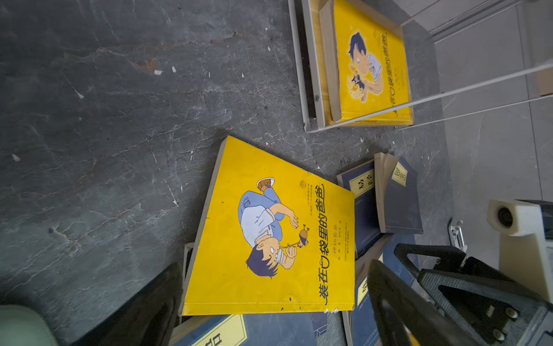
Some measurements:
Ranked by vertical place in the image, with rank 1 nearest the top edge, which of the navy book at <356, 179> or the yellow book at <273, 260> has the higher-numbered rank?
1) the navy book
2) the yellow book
2
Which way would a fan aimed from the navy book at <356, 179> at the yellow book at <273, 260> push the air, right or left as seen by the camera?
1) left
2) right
1
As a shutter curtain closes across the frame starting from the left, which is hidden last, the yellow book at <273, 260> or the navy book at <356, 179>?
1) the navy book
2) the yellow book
1
